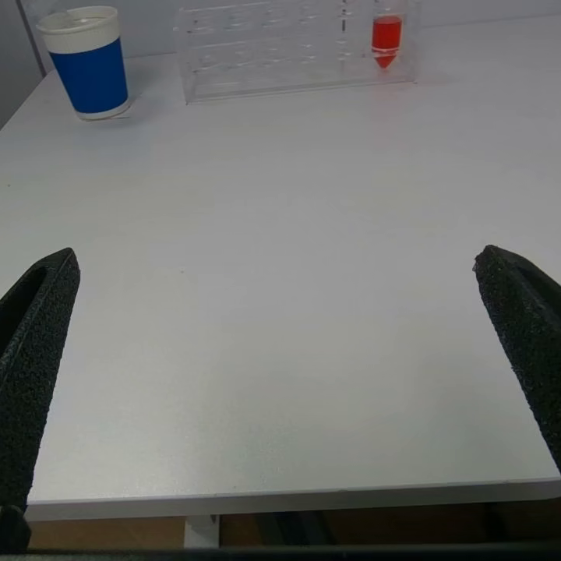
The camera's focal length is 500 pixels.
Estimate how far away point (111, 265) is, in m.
0.336
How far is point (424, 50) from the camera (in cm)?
55.9
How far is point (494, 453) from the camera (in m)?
0.213
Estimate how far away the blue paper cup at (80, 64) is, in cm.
47.1
